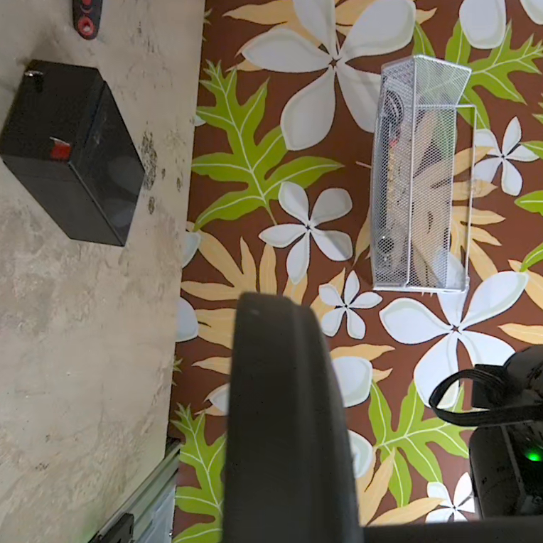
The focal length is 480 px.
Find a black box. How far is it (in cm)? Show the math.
Position in the image: (66, 149)
Edges: (53, 219), (97, 71)
Size in pixels = √((97 − 53)² + (219 − 71)²) = 154 px
Real size ≈ 9.9 cm
Depth = focal length × real size / size in pixels = 480 × 9.9 / 154 = 30.9 cm
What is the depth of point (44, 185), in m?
0.31
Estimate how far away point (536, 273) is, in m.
0.72
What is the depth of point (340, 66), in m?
0.72
